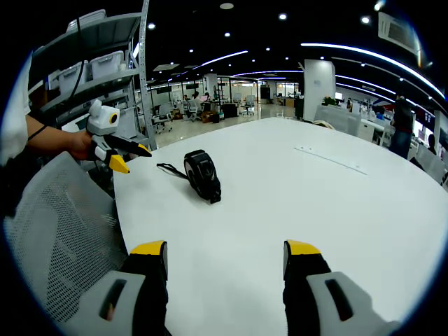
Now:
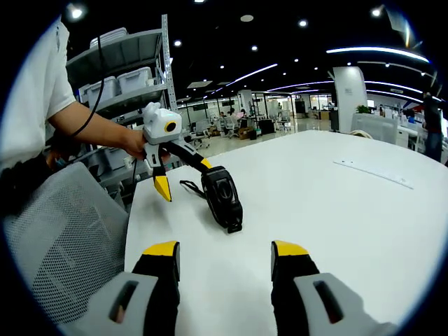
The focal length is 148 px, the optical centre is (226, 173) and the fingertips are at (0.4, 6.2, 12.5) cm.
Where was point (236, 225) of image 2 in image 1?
[216, 196]
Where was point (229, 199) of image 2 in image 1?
[211, 176]
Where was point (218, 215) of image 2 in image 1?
[201, 190]
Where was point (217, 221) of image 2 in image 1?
[199, 195]
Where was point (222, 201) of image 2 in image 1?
[205, 178]
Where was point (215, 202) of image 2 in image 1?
[199, 179]
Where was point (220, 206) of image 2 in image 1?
[203, 181]
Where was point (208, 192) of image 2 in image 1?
[193, 171]
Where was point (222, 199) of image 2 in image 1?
[205, 176]
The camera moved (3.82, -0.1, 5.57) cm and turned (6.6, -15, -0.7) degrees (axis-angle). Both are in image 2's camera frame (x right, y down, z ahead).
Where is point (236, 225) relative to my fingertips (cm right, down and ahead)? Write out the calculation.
Match in image 1: (216, 196)
Lens distortion: small
With the camera's turn undone = (216, 196) rotated by (-6.6, 15, 0.7) degrees = (255, 215)
Parallax in x = 255 - 236 = 19 px
Pixels from centre = 255 - 226 = 29 px
Depth = (focal length * move right - pixels from centre * move ahead) / parallax = (148 * 3.82 - 29 * 5.57) / 19 = (565.36 - 161.53) / 19 = 403.83 / 19 = 21.3 cm
Right of the camera: about 1.6 cm
Down from the camera: about 7.8 cm
Offset = (right, down, depth) - fingertips = (1.6, 7.8, 21.3) - (0.4, 6.2, 12.5) = (1.2, 1.6, 8.8) cm
Would the fingertips close on that exact spot? no
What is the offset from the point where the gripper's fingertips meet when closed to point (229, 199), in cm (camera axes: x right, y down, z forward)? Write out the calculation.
Match in image 1: (211, 176)
Lens distortion: small
With the camera's turn undone = (211, 176) rotated by (-6.6, 15, 0.7) degrees = (250, 193)
Parallax in x = 250 - 229 = 21 px
Pixels from centre = 250 - 226 = 24 px
Depth = (focal length * move right - pixels from centre * move ahead) / parallax = (148 * 3.82 - 24 * 5.57) / 21 = (565.36 - 133.68) / 21 = 431.68 / 21 = 20.6 cm
Right of the camera = (x - centre x) * depth / focal length = (229 - 226) * 20.6 / 148 = 0.4 cm
Down from the camera = (y - centre y) * depth / focal length = (199 - 173) * 20.6 / 148 = 3.6 cm
Offset = (right, down, depth) - fingertips = (0.4, 3.6, 20.6) - (0.4, 6.2, 12.5) = (0.0, -2.6, 8.1) cm
Would the fingertips close on that exact spot? no
